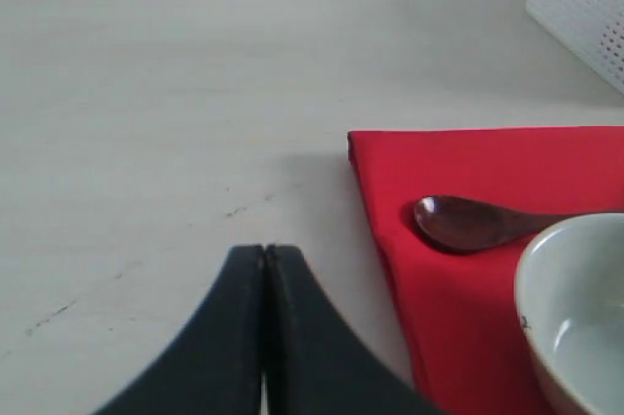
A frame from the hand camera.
How far are the tips of the gripper jaws from the spoon? Roughly is fine.
approx. 0.26 m

sideways move needed to align with the bowl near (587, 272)? Roughly is fine.
0.15 m right

Tell me whether the jaws would still fall short of the bowl once pushed 0.24 m along their axis. Answer yes or no.
no

